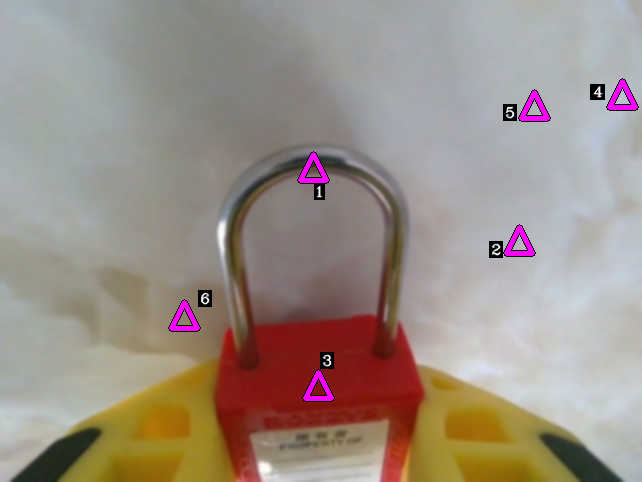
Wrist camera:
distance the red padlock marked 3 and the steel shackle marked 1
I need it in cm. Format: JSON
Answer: {"value_cm": 4.0}
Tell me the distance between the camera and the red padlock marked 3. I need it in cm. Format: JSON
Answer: {"value_cm": 7.1}
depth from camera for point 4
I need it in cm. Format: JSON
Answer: {"value_cm": 8.0}
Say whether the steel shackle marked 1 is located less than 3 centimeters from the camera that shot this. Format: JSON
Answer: {"value": false}
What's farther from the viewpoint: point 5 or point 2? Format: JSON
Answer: {"value": "point 2"}
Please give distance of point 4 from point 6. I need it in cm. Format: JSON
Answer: {"value_cm": 10.2}
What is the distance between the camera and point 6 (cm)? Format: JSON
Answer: {"value_cm": 8.5}
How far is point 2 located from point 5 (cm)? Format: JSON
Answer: {"value_cm": 3.5}
